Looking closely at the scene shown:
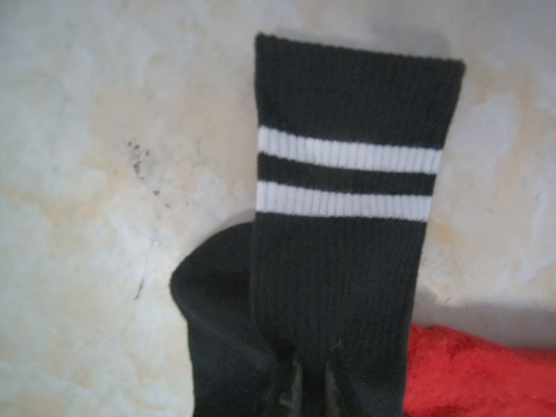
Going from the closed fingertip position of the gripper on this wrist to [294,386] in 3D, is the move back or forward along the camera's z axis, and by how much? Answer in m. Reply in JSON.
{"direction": "back", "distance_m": 0.025}

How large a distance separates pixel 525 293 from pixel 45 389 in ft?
0.751

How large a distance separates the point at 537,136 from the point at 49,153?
18.7 cm

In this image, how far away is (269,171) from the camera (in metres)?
0.087

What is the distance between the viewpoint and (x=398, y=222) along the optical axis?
0.088 meters

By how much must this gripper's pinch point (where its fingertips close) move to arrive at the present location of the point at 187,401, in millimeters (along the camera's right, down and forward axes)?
(-55, 33, 24)

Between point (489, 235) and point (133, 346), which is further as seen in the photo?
point (133, 346)

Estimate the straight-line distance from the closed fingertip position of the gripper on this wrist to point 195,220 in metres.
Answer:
0.067

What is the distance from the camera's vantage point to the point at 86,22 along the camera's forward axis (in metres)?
0.089

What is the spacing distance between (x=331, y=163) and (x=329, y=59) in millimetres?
34

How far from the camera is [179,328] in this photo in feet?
0.355

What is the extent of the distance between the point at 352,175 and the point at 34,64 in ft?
0.377

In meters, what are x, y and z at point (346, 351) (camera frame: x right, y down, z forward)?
(0.028, 0.054, 0.090)

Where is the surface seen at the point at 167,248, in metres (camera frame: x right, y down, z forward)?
(-0.045, 0.016, 0.102)

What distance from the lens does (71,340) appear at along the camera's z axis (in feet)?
0.371

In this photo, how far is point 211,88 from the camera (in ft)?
0.293

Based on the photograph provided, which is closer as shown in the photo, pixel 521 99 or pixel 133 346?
pixel 521 99

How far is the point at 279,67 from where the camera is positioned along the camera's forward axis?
8.5cm

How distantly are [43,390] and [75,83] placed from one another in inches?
5.07

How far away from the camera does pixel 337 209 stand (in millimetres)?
86

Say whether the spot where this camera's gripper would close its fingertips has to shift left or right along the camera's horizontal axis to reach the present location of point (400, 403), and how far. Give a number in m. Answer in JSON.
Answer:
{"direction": "right", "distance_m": 0.042}

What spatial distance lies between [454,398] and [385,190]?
104mm

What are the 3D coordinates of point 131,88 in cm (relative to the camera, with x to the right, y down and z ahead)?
(-5.1, -3.9, 9.1)

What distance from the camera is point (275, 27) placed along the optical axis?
0.275 ft
